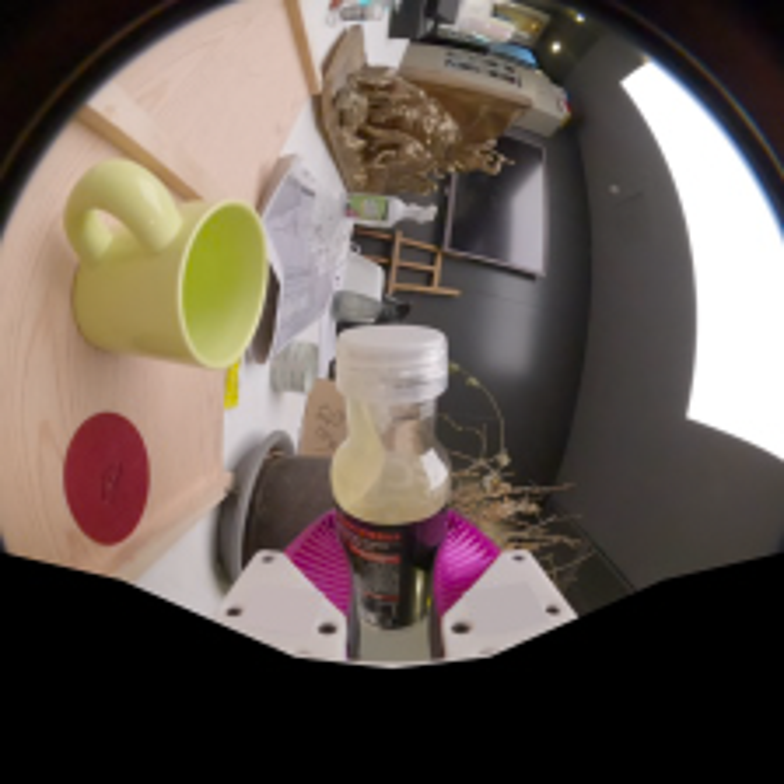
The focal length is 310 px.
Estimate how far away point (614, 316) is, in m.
2.033
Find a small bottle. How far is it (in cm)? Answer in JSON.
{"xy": [390, 477], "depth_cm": 9.7}
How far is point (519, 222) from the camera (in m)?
2.172
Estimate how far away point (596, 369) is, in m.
2.268
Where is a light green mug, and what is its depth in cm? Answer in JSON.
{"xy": [173, 281], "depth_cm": 7.9}
